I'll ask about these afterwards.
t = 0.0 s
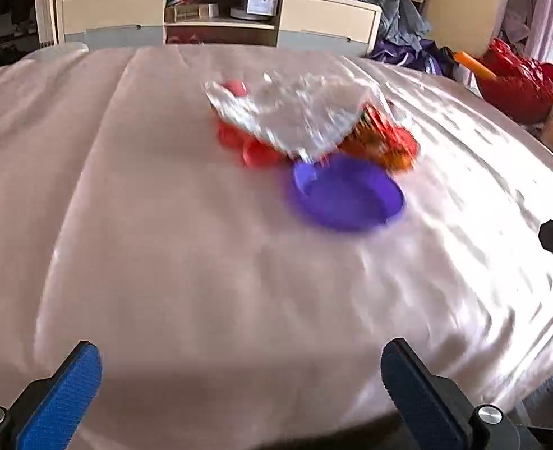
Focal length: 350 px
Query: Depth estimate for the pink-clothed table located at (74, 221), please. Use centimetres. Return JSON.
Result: {"estimate_cm": 17.2}
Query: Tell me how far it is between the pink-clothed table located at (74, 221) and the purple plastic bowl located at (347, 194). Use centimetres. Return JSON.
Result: {"estimate_cm": 17.3}
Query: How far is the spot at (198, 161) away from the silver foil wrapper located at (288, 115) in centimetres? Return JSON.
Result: {"estimate_cm": 7.1}
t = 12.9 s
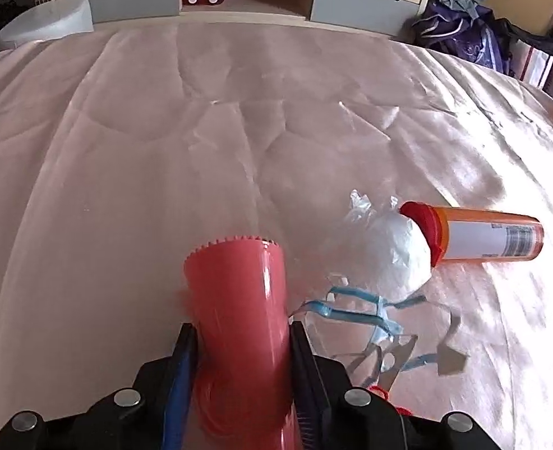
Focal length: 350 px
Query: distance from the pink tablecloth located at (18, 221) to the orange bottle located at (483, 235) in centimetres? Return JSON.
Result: {"estimate_cm": 22.9}
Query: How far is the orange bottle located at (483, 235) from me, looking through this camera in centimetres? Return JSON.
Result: {"estimate_cm": 14.6}
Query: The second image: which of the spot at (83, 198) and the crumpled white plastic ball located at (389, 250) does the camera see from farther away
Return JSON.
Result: {"estimate": "spot at (83, 198)"}
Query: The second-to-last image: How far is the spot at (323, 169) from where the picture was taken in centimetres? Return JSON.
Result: {"estimate_cm": 24.2}
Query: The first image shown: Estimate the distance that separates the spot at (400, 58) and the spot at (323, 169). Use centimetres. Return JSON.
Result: {"estimate_cm": 159.5}
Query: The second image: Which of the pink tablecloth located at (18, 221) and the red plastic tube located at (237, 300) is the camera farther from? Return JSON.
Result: {"estimate": "pink tablecloth"}
